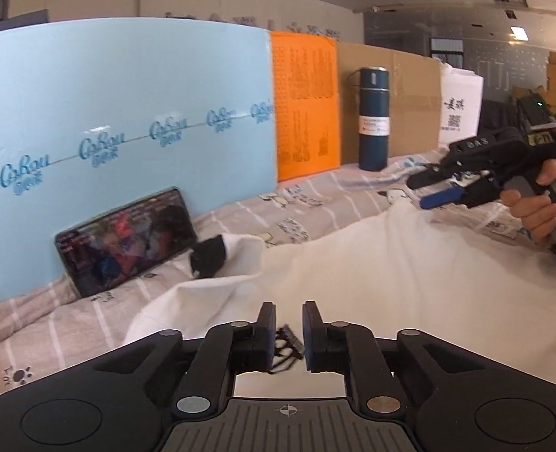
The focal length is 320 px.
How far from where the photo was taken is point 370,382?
66 mm

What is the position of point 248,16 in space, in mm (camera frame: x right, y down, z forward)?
(-465, -3102, 4089)

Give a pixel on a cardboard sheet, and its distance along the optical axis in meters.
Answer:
(397, 96), 0.734 meters

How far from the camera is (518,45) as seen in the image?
3.871m

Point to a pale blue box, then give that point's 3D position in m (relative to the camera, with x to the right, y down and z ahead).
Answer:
(106, 127), at (-0.177, -0.101, 0.289)

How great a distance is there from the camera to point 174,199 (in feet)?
1.213

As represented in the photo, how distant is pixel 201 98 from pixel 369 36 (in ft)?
21.447

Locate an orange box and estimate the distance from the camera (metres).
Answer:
(306,105), 0.601 metres

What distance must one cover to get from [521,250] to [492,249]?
4.5cm

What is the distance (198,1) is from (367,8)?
3283 mm

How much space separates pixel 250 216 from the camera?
1.432ft

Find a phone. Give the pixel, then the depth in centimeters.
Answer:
(128, 236), 32.0 centimeters

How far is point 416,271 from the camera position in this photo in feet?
0.885

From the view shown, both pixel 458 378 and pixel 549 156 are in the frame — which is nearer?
pixel 458 378

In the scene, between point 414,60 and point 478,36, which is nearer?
point 414,60

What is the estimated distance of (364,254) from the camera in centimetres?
32.0

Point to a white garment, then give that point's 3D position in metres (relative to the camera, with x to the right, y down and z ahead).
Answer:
(397, 271), at (0.108, 0.041, 0.277)

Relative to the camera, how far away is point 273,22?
4.381 meters

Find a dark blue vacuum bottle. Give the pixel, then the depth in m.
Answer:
(373, 118), 0.623 m

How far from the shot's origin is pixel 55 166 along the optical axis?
253mm

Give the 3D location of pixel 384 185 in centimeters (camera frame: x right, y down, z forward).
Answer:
(18.6, -7.2, 54.2)

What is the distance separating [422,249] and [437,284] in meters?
0.070

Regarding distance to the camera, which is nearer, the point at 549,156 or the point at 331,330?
the point at 331,330
